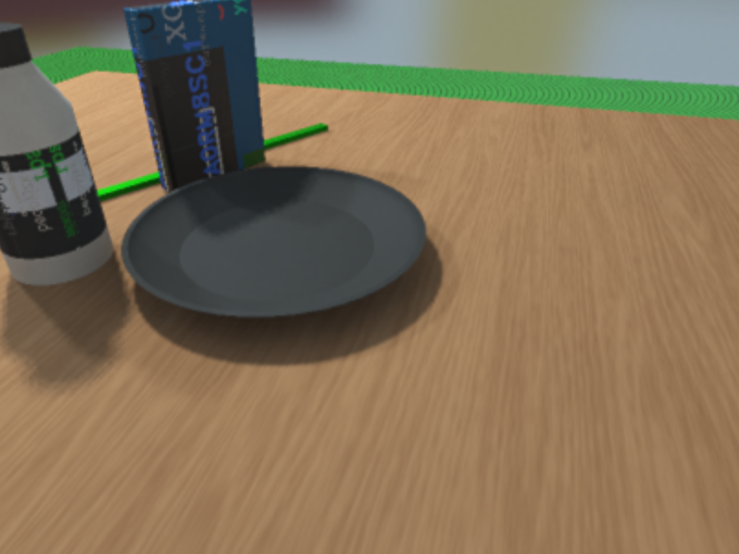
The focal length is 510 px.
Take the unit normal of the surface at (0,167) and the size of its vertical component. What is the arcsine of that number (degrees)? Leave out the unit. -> 0
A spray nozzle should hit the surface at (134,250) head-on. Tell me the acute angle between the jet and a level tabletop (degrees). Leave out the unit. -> 56
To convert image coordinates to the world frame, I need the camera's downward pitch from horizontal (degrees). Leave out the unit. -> 34
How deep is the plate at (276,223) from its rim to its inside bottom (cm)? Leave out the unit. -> 1.2
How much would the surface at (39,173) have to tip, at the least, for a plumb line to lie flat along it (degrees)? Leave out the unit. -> 0
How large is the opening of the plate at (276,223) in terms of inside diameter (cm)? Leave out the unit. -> 14.6
